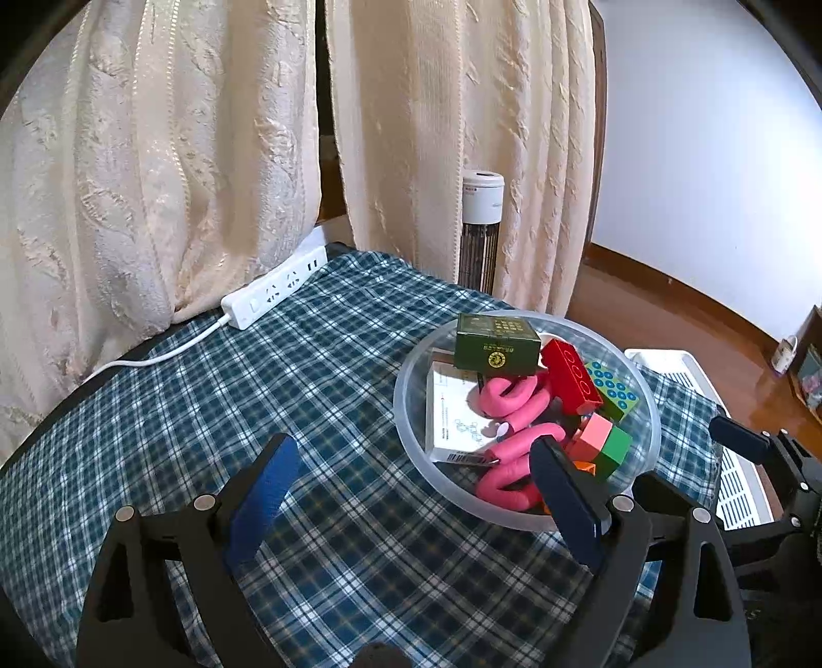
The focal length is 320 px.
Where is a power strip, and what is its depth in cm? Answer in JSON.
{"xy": [246, 304], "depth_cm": 36.8}
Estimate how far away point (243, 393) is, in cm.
28.9
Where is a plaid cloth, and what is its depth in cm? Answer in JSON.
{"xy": [366, 555], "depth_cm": 17.4}
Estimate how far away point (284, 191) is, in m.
0.326
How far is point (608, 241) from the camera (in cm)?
205.5
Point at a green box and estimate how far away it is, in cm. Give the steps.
Position in the image: (492, 344)
Opposite edges: (455, 343), (540, 349)
Span in pixels = sqrt((540 - 455)**2 + (349 - 343)**2) = 85 px
True span ~ 6.5 cm
Distance from the camera = focal length * true span / span in pixels = 320 * 6.5 / 85 = 24.5 cm
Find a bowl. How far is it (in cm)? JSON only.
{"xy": [592, 349], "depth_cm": 29.2}
